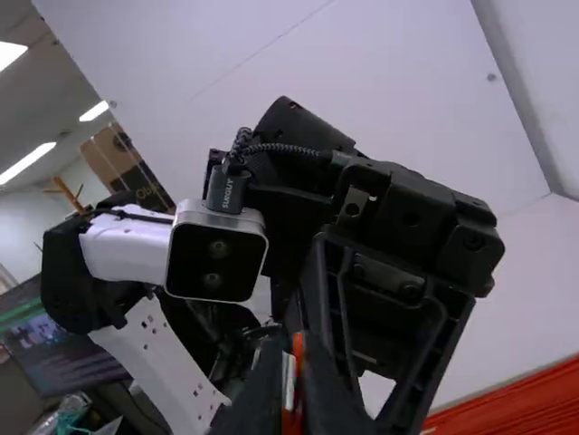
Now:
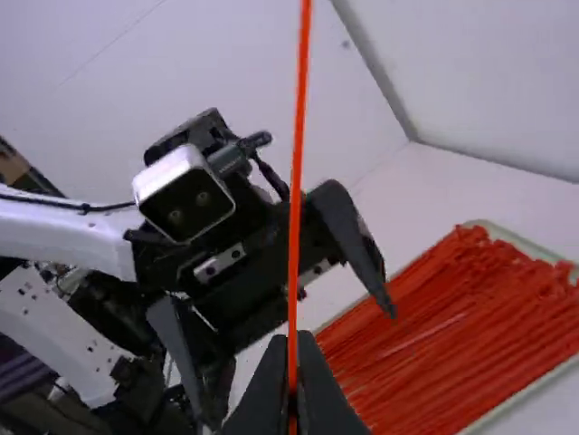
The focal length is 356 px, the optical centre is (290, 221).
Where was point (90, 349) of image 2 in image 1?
[195, 393]
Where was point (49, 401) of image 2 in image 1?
[128, 392]
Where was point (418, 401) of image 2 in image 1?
out of view
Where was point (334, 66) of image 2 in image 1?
[474, 101]
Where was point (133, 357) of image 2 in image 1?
[231, 407]
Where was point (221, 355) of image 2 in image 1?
moved
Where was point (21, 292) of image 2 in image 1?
[143, 325]
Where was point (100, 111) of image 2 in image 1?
[222, 128]
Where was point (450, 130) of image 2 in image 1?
out of view
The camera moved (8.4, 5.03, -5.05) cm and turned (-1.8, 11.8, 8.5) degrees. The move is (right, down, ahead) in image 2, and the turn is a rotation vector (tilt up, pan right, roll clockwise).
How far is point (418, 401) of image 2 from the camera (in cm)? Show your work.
Same point in image 1: out of view, so can't triangulate
Depth ≈ 40.4 cm
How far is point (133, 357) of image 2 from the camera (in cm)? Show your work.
Same point in image 1: (231, 407)
Lens distortion: small
With the camera's turn undone = (231, 407) rotated by (1.8, -11.8, -8.5) degrees = (183, 414)
Disparity in y = 414 - 357 = 57 px
Pixels from centre = 414 - 221 = 193 px
Depth = (focal length · move down - pixels from centre · move ahead) / disparity = (356 · 5.03 - 193 · (-5.05)) / 57 = (1790.68 - (-974.65)) / 57 = 2765.33 / 57 = 48.5 cm
